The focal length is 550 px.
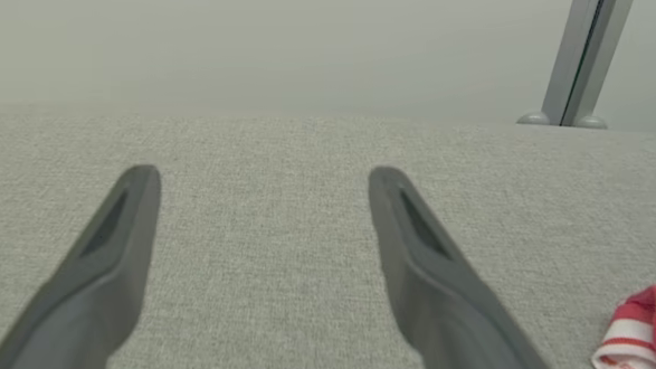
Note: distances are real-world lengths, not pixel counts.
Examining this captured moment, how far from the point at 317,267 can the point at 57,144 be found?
0.217 meters

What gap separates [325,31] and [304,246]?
471 mm

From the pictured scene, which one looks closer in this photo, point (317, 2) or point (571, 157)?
point (571, 157)

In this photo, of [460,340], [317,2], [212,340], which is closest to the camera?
[460,340]

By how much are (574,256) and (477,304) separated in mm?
226

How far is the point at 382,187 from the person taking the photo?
0.102 metres

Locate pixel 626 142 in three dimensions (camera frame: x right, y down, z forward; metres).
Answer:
(0.212, -0.030, 0.404)

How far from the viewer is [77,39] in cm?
70.8

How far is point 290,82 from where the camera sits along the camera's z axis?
732 mm

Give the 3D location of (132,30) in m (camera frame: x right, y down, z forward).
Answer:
(-0.260, -0.205, 0.699)

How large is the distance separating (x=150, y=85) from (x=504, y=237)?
59.0 cm

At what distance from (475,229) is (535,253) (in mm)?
31

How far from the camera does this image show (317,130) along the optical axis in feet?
1.295

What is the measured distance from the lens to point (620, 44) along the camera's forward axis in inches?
26.97

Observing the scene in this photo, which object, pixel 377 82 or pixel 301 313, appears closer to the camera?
pixel 301 313

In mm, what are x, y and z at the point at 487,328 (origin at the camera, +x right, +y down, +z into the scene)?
(21, 19, 75)

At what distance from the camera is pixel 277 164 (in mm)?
347

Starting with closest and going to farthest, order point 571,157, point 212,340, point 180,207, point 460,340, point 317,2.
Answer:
1. point 460,340
2. point 212,340
3. point 180,207
4. point 571,157
5. point 317,2

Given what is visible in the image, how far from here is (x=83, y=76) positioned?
739 mm

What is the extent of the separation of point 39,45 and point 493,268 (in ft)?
2.278

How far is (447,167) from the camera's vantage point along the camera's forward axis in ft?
1.165

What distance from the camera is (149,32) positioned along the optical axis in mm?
700
